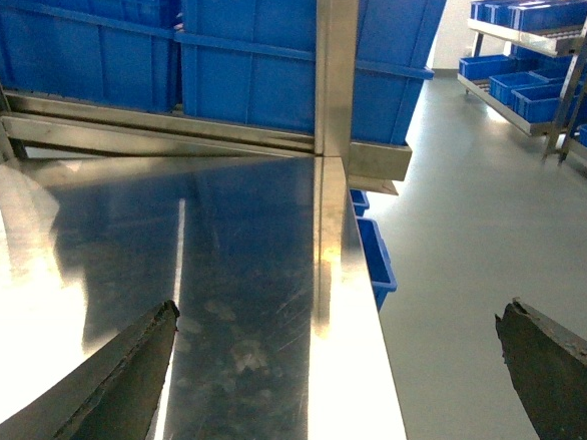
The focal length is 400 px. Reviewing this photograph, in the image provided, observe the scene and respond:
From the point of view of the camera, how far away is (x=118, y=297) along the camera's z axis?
1.347 ft

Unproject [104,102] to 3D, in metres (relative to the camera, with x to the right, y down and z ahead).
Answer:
(-0.389, -0.242, 0.832)

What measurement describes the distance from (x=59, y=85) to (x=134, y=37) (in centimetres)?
19.6

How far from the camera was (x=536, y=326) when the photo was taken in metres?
0.084

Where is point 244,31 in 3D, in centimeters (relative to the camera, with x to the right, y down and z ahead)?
(-8.6, -33.3, 71.1)

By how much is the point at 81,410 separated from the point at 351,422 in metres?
0.260

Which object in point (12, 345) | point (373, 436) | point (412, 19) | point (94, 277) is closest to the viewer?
point (373, 436)

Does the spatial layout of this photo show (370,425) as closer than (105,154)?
Yes

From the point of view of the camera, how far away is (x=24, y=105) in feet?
2.464

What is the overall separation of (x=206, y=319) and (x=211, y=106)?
1.689 feet

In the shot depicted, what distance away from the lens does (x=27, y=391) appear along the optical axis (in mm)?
314

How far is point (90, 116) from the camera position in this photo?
757 mm

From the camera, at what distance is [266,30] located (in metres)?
0.709

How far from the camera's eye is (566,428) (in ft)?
0.250

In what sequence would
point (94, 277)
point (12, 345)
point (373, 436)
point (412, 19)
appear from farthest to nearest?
point (412, 19) > point (94, 277) > point (12, 345) > point (373, 436)

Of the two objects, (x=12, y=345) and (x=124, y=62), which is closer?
(x=12, y=345)

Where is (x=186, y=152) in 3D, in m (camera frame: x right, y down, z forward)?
(-0.199, -0.125, 0.753)

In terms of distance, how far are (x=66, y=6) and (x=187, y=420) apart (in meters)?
0.786

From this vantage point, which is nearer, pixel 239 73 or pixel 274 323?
pixel 274 323

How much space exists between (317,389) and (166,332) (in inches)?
9.56

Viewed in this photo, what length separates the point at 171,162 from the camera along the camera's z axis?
71.8cm

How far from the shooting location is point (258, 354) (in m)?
0.345

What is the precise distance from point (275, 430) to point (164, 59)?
0.723 meters
